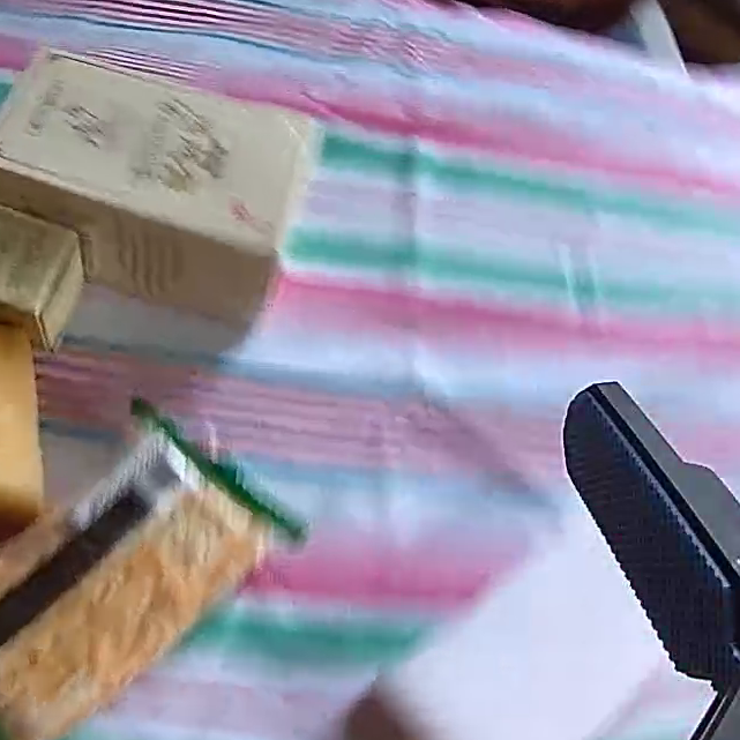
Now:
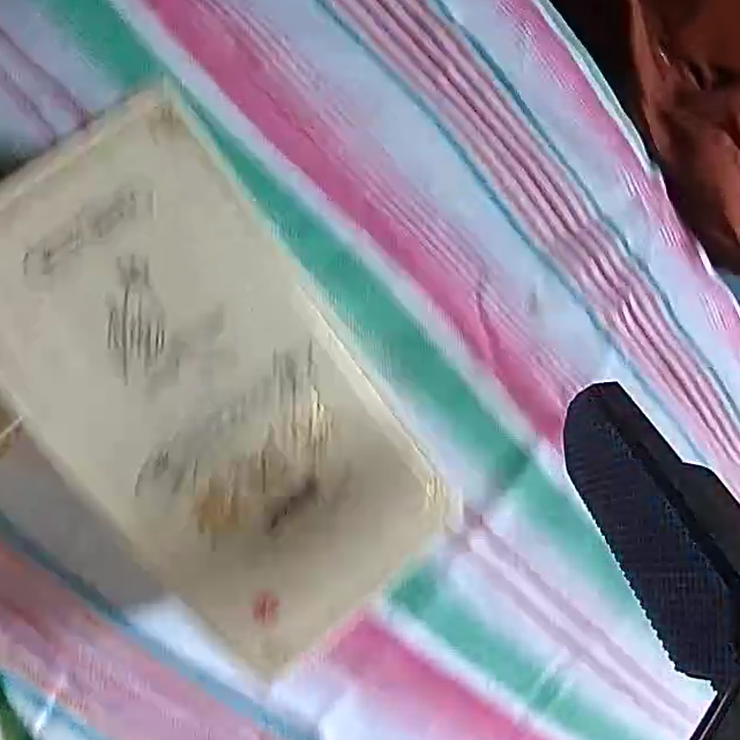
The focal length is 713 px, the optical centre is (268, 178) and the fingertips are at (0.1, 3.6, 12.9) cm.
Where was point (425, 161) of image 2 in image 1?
[228, 55]
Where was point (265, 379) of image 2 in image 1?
[159, 115]
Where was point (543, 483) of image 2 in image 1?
[435, 161]
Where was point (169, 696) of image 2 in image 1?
[301, 403]
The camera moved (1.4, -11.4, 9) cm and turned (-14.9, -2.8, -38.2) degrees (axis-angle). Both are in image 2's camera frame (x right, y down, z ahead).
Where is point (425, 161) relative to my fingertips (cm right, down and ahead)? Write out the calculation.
In image 1: (228, 55)
Lens distortion: small
Corrected for the turn = (228, 55) rotated by (14.9, 2.8, 38.2) degrees = (414, -122)
Shift in y = -122 − 161 = -283 px
Pixels from centre = -122 − 178 = -300 px
Depth = (focal length × move down − pixels from centre × move ahead) / shift = (713 × (-11.4) − (-300) × 9) / (-283) = (-8128.2 − (-2700)) / (-283) = -5428.2 / (-283) = 19.2 cm
Right of the camera = (x − centre x) × depth / focal length = (425 − 268) × 19.2 / 713 = 4.2 cm
Down from the camera = (y − centre y) × depth / focal length = (161 − 178) × 19.2 / 713 = -0.5 cm
From the fingertips = (right, down, depth) − fingertips = (4.2, -0.5, 19.2) − (0.1, 3.6, 12.9) = (4.1, -4.1, 6.3) cm
Would the fingertips close on that exact spot? no
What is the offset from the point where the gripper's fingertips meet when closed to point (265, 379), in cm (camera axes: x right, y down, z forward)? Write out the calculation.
In image 1: (159, 115)
Lens distortion: small
Corrected for the turn = (159, 115) rotated by (14.9, 2.8, 38.2) degrees = (314, -114)
Shift in y = -114 − 379 = -493 px
Pixels from centre = -114 − 178 = -292 px
Depth = (focal length × move down − pixels from centre × move ahead) / shift = (713 × (-11.4) − (-292) × 9) / (-493) = (-8128.2 − (-2628)) / (-493) = -5500.2 / (-493) = 11.2 cm
Right of the camera = (x − centre x) × depth / focal length = (265 − 268) × 11.2 / 713 = 0.0 cm
Down from the camera = (y − centre y) × depth / focal length = (379 − 178) × 11.2 / 713 = 3.2 cm
From the fingertips = (right, down, depth) − fingertips = (0.0, 3.2, 11.2) − (0.1, 3.6, 12.9) = (-0.1, -0.4, -1.7) cm
Would the fingertips close on that exact spot? yes
